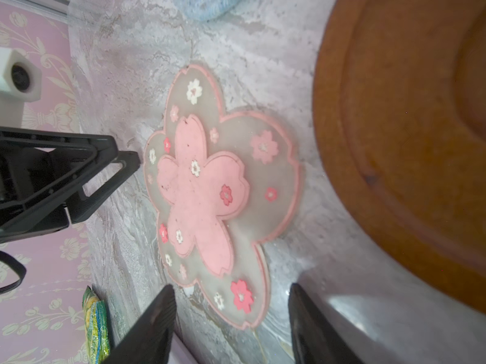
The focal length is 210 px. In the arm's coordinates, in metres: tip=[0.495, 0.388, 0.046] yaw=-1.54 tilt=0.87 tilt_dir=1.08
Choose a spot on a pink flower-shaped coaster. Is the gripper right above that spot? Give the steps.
Pink flower-shaped coaster: pixel (221, 167)
Spot straight below the gripper: (258, 276)
Gap right in the picture ≈ -0.025 m
Gap up in the picture ≈ 0.055 m
Picture right, in the arm's axes = (cos(yaw), sin(yaw)) = (cos(-1.54), sin(-1.54)) = (0.031, -1.000)
Picture up, in the arm's axes = (-sin(yaw), cos(yaw)) = (1.000, 0.031)
Move = gap right × picture right + gap up × picture up = -0.025 × (0.031, -1.000) + 0.055 × (1.000, 0.031) = (0.054, 0.027) m
Goal = tip + move = (0.495, 0.388) + (0.054, 0.027) = (0.549, 0.415) m
Length of the move = √(0.054² + 0.027²) = 0.060 m
Lined up (within 0.02 m)? 0.060 ≥ 0.02, so no
